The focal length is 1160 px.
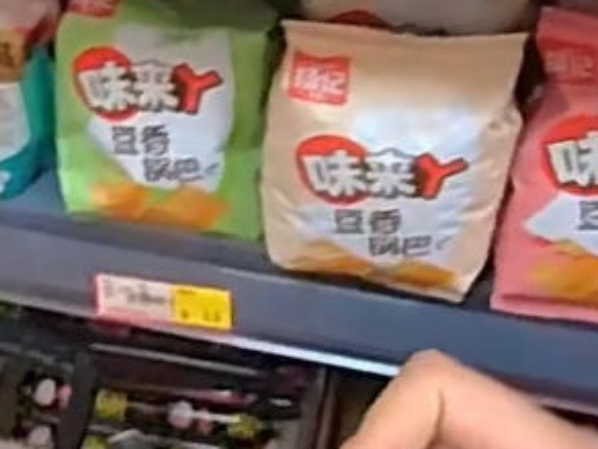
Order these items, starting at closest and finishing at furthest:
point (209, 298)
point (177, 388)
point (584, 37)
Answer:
point (584, 37) < point (209, 298) < point (177, 388)

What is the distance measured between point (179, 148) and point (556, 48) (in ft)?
0.528

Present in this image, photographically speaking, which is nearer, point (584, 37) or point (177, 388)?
point (584, 37)

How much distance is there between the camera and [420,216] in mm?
464

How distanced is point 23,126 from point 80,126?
1.43 inches

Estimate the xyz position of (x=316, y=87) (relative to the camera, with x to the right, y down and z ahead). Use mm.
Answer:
(6, -52, 437)

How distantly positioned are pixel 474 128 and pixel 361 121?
4.2 cm

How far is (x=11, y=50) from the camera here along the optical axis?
49.6 centimetres

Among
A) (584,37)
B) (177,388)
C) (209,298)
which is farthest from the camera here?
(177,388)

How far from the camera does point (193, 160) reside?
497 mm

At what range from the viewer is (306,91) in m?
0.437

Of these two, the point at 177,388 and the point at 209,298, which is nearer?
the point at 209,298

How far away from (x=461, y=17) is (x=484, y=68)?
0.061m

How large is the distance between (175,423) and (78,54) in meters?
0.332

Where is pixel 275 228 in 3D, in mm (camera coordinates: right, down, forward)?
(-10, 2, 496)

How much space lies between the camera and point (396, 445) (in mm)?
263

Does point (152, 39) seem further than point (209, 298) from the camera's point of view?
No

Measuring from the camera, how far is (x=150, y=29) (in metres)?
0.472

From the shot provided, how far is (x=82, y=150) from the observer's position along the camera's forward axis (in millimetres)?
519

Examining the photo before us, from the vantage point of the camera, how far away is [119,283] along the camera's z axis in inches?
22.11

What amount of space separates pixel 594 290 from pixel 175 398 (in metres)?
0.345

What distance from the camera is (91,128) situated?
0.504m

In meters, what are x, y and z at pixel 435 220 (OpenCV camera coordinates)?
(0.054, -0.002, 0.465)
